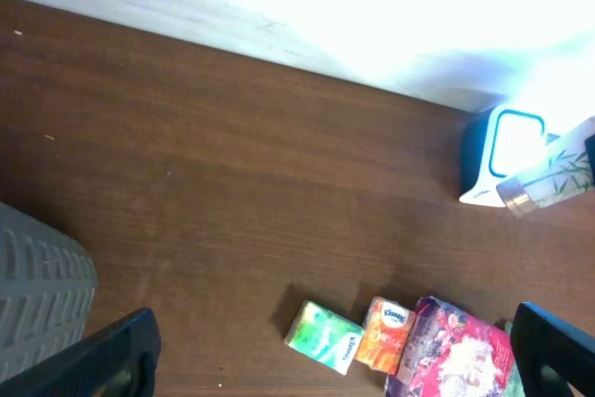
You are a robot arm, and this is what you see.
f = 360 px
how long the green pack at pixel x=323, y=335 is in centimetres? Just the number. Answer: 7.7
teleop here, will the green pack at pixel x=323, y=335 fit between the pads at 8.8 centimetres open? (Y/N) Answer: Y
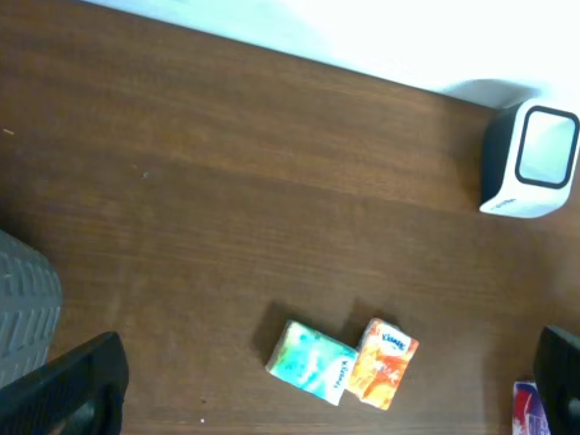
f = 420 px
how long the orange tissue pack is in centimetres? Just the number. Answer: 7.7
teleop here, will the orange tissue pack fit between the pads at 2 centimetres open? (Y/N) Answer: N
